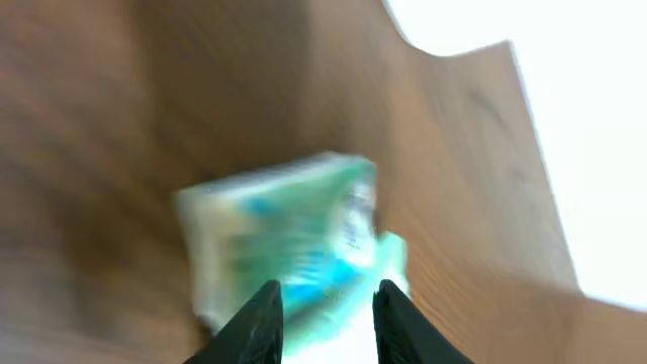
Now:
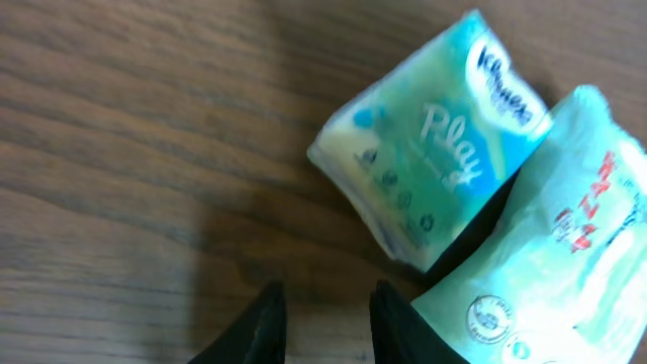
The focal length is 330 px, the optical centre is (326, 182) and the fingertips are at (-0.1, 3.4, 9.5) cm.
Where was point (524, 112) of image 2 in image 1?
[355, 242]
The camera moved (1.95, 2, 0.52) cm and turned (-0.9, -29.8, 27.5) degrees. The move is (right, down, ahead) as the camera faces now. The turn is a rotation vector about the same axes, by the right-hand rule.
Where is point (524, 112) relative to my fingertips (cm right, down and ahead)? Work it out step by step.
Same point in image 1: (355, 242)
Lens distortion: small
Without the rotation = (355, 242) rotated by (0.9, 29.8, -27.5) degrees = (580, 178)
Parallax in y = 178 - 112 = 66 px
Pixels from centre = 178 - 182 = -4 px
Depth = (focal length * move down - pixels from centre * move ahead) / parallax = (330 * 2 - (-4) * 0.52) / 66 = (660 - (-2.08)) / 66 = 662.08 / 66 = 10.0 cm
Right of the camera = (x - centre x) * depth / focal length = (524 - 326) * 10.0 / 330 = 6.0 cm
Down from the camera = (y - centre y) * depth / focal length = (112 - 182) * 10.0 / 330 = -2.1 cm
Offset = (right, down, depth) - fingertips = (6.0, -2.1, 10.0) - (-0.1, 3.4, 9.5) = (6.1, -5.5, 0.5) cm
Between the fingers? no
